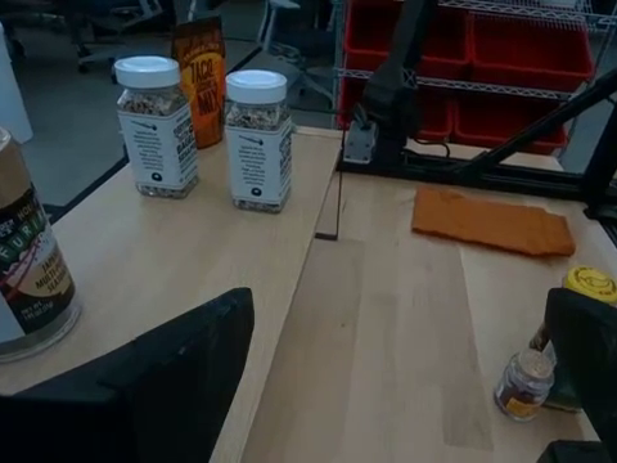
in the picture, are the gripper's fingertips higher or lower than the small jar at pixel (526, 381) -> Higher
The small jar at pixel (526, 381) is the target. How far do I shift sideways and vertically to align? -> Right by 0.125 meters, then down by 0.180 meters
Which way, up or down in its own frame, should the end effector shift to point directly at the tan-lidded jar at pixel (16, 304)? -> Down
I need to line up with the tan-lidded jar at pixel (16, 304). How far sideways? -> Left by 0.181 meters
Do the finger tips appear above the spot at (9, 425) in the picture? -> Yes
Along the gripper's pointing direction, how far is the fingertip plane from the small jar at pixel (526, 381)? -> 0.191 meters
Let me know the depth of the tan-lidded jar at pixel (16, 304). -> 0.201 meters
